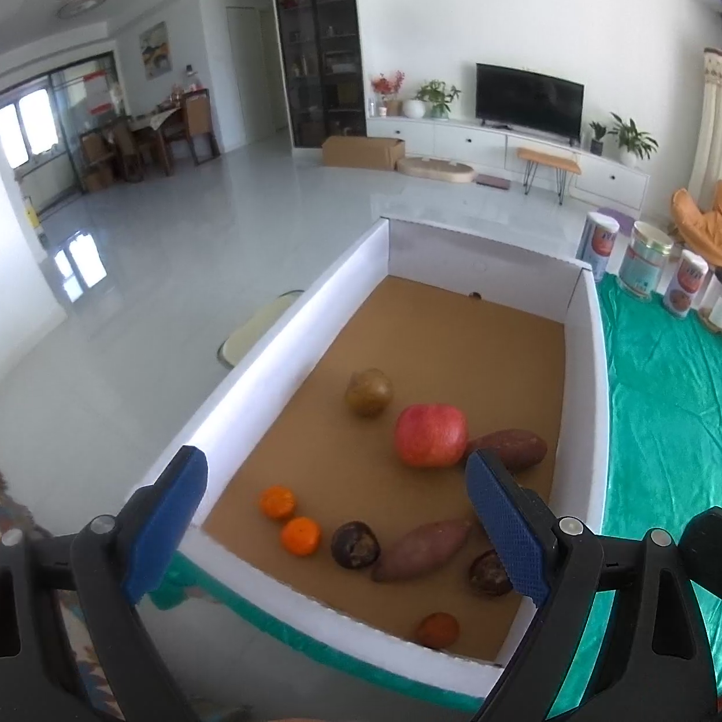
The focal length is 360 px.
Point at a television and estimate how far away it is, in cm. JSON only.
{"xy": [510, 96], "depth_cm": 194.7}
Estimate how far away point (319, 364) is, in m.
0.41
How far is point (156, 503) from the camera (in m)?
0.07
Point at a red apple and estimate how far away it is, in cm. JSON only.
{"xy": [429, 430], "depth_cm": 27.1}
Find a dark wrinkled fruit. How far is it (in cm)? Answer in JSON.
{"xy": [355, 548], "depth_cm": 24.1}
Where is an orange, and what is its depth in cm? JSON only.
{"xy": [301, 535], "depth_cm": 25.2}
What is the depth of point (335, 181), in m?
2.40
